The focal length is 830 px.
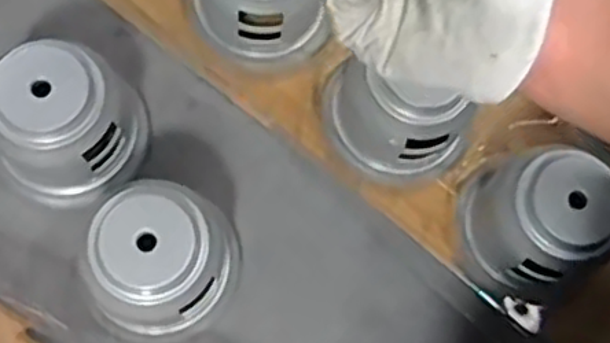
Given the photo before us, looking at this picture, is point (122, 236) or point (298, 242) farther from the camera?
point (298, 242)

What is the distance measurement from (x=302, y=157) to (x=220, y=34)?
0.090 metres

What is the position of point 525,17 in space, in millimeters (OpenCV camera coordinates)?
(71, -50, 267)

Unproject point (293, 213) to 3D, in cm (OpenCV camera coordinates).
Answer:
(-0.7, 2.5, 49.9)

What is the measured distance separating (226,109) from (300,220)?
0.273 feet

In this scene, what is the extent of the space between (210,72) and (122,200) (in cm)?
12.4

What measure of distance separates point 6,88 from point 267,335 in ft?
0.647

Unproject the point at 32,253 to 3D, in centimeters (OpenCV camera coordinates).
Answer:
(-15.8, 4.7, 48.3)

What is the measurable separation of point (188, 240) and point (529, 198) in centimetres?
17.7

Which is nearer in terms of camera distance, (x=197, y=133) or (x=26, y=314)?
(x=26, y=314)

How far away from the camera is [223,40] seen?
503 mm

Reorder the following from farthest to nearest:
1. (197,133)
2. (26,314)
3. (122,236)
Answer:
1. (197,133)
2. (26,314)
3. (122,236)

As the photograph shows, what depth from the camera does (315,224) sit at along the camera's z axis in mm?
499

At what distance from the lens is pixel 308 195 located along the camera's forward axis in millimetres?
501

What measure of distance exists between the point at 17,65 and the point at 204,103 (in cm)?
12.6

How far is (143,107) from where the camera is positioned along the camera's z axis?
503 mm

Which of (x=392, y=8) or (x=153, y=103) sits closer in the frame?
(x=392, y=8)

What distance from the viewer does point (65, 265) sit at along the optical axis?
48.4cm

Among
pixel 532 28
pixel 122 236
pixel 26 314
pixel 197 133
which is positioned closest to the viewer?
pixel 532 28

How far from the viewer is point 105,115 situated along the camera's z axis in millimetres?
438

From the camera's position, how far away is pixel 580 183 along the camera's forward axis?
432mm

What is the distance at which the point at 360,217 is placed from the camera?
0.499m

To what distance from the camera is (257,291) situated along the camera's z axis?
1.589 ft
